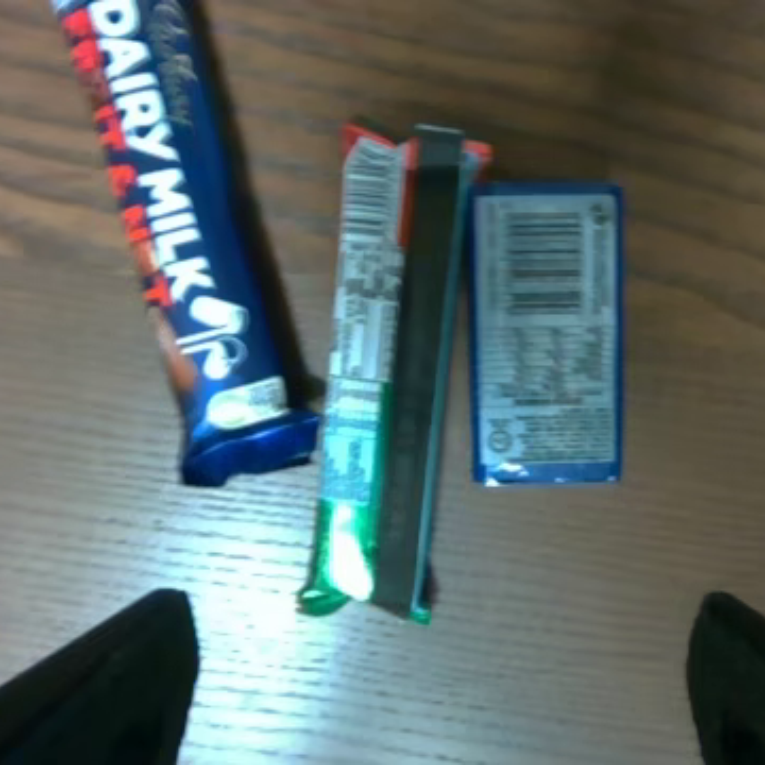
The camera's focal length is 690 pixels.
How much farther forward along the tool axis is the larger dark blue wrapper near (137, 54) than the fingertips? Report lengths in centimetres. 11.2 centimetres or so.
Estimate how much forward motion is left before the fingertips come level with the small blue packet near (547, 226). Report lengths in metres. Looks like 0.101 metres.
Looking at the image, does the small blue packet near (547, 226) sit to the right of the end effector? Yes.
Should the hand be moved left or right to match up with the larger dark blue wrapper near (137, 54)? Left, judging by the image.
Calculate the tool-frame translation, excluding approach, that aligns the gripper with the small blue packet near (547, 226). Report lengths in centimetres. The in-plane displacement from the gripper axis to the small blue packet near (547, 226) amounts to 2.8 centimetres to the right and 3.2 centimetres up.
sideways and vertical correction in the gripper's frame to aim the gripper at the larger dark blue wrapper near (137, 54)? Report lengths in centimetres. It's 7.2 centimetres to the left and 7.1 centimetres up.
